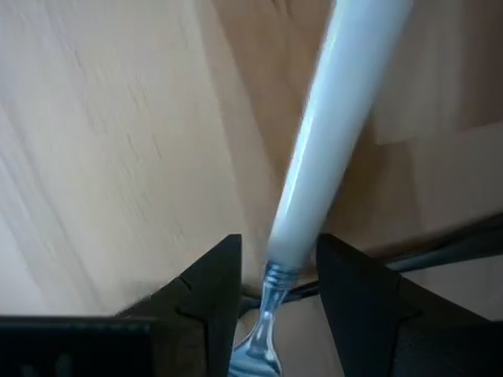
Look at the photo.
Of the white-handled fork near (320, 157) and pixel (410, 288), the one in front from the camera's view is pixel (410, 288).
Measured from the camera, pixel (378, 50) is 85 millimetres away.
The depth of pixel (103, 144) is 106 millimetres.
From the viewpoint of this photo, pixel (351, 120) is 91 millimetres away.
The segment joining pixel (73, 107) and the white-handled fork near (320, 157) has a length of 75 millimetres.
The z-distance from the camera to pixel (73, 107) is 103 millimetres.
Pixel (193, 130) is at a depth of 101 millimetres.
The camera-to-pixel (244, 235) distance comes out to 112 millimetres.
